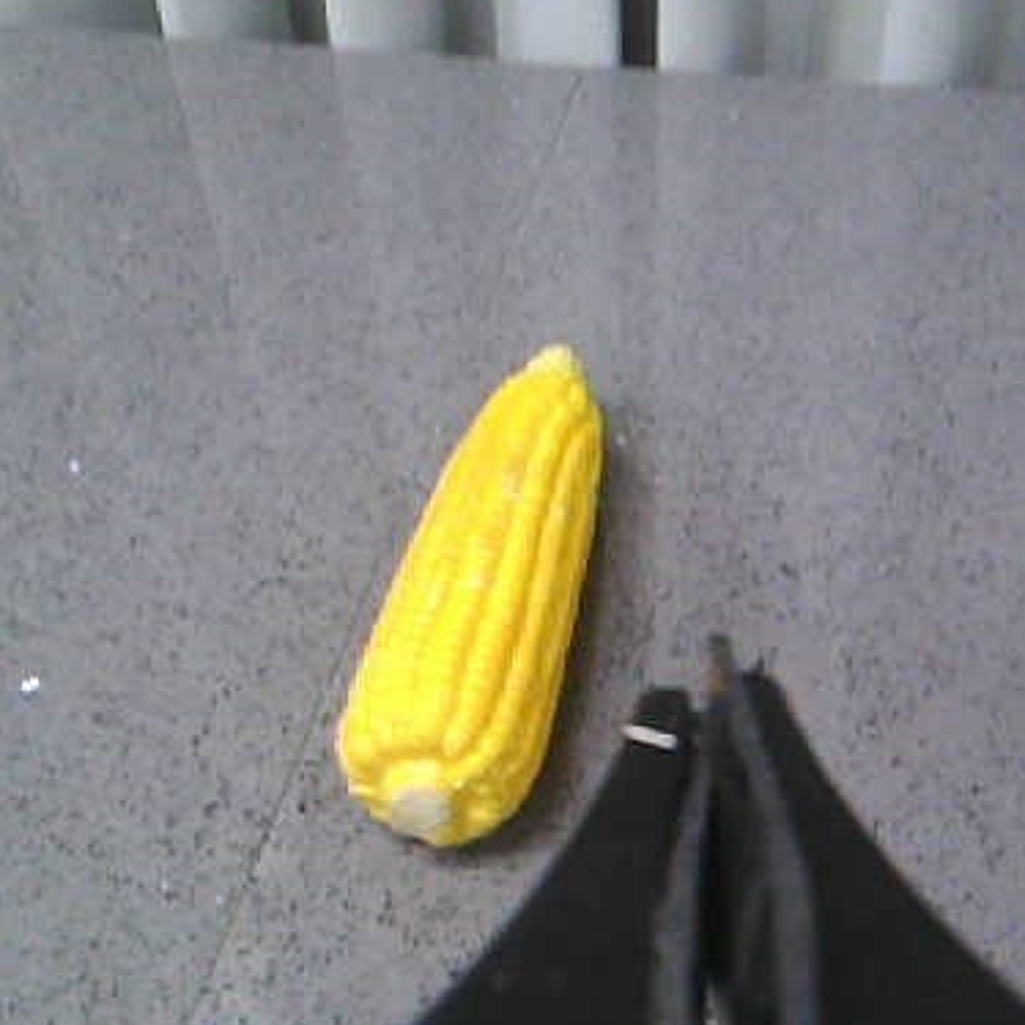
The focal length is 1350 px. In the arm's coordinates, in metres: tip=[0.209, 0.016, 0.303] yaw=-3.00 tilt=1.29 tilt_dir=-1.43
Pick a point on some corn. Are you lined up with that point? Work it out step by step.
Corn: pixel (459, 681)
Where the gripper would land if lowered vertically: below the picture
Offset right in the picture ≈ -0.060 m
Offset up in the picture ≈ 0.140 m
Picture right, in the arm's axes = (cos(yaw), sin(yaw)) = (cos(-3.00), sin(-3.00)) = (-0.990, -0.141)
Picture up, in the arm's axes = (-sin(yaw), cos(yaw)) = (0.141, -0.990)
Move = offset right × picture right + offset up × picture up = -0.060 × (-0.990, -0.141) + 0.140 × (0.141, -0.990) = (0.079, -0.130) m
Goal = tip + move = (0.209, 0.016) + (0.079, -0.130) = (0.288, -0.114) m
Length of the move = √(0.079² + (-0.130)²) = 0.152 m
Lined up (within 0.02 m)? 0.152 ≥ 0.02, so no
